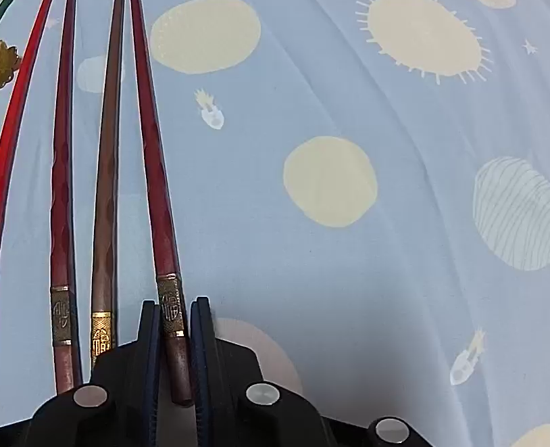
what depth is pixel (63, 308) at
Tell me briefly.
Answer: 0.121 m from the camera.
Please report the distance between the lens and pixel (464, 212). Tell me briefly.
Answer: 0.143 m or so.
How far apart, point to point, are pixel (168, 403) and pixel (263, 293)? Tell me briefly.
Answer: Estimated: 0.044 m.
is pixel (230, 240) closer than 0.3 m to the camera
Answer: yes
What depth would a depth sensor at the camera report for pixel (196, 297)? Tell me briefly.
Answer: 0.124 m, roughly.
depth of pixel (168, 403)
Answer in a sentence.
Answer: I'd estimate 0.113 m.
